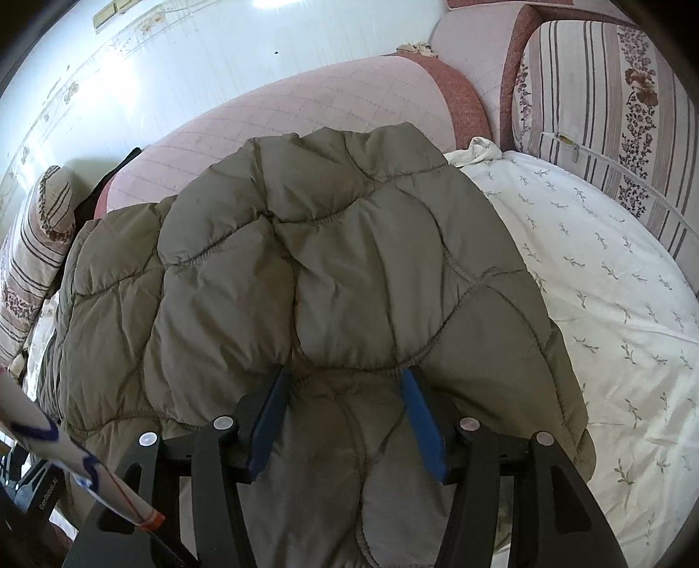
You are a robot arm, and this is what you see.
So is the spot at pixel [351, 244] further from the camera than 10 in, would you say? (yes/no)
Answer: No
What's the depth of the spot at pixel [418, 456] in this frame? Use a full sentence.
Answer: The z-distance from the camera to the spot at pixel [418, 456] is 3.4 in.
Distance of the spot at pixel [240, 374] from the lens? Use a full sentence.
Answer: The spot at pixel [240, 374] is at a depth of 4.2 in.
Tell me how far into the scene the spot at pixel [308, 170] sits, measured from the camera. Use a full sentence.
Answer: The range from the camera to the spot at pixel [308, 170] is 6.2 in.
how far apart the spot at pixel [129, 301] and the spot at pixel [240, 374]
Use a full sentence.
Answer: Measured point to point, the spot at pixel [129, 301] and the spot at pixel [240, 374] are 3.8 in apart.
